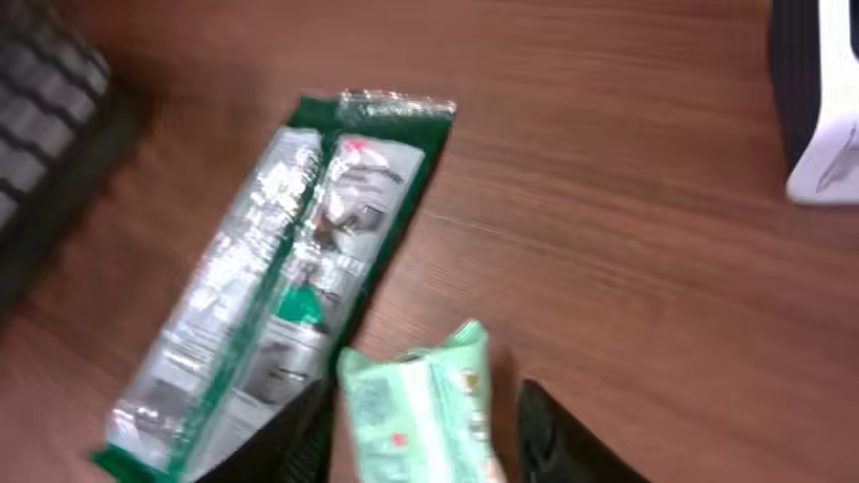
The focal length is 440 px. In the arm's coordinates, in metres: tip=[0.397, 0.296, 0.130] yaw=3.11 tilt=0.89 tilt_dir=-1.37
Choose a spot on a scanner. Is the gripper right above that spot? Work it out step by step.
Scanner: at (819, 121)
Where the gripper would land: (491, 420)
Gap right in the picture ≈ 0.142 m
Gap up in the picture ≈ 0.110 m
Picture right, in the arm's axes = (cos(yaw), sin(yaw)) = (cos(3.11), sin(3.11)) = (-1.000, 0.032)
Picture up, in the arm's axes = (-sin(yaw), cos(yaw)) = (-0.032, -1.000)
Move = gap right * picture right + gap up * picture up = 0.142 * (-1.000, 0.032) + 0.110 * (-0.032, -1.000) = (-0.146, -0.105) m
Goal = tip + move = (0.397, 0.296) + (-0.146, -0.105) = (0.251, 0.191) m
Length of the move = sqrt((-0.146)^2 + (-0.105)^2) = 0.180 m
Lined up (within 0.02 m)? 0.180 >= 0.02, so no
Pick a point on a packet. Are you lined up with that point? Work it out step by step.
Packet: at (416, 416)
Where the gripper would land: (491, 420)
Gap right in the picture ≈ -0.034 m
Gap up in the picture ≈ 0.002 m
Picture right, in the arm's axes = (cos(yaw), sin(yaw)) = (cos(3.11), sin(3.11)) = (-1.000, 0.032)
Picture up, in the arm's axes = (-sin(yaw), cos(yaw)) = (-0.032, -1.000)
Move = gap right * picture right + gap up * picture up = -0.034 * (-1.000, 0.032) + 0.002 * (-0.032, -1.000) = (0.034, -0.003) m
Goal = tip + move = (0.397, 0.296) + (0.034, -0.003) = (0.431, 0.293) m
Length of the move = sqrt(0.034^2 + (-0.003)^2) = 0.034 m
Lined up (within 0.02 m)? 0.034 >= 0.02, so no
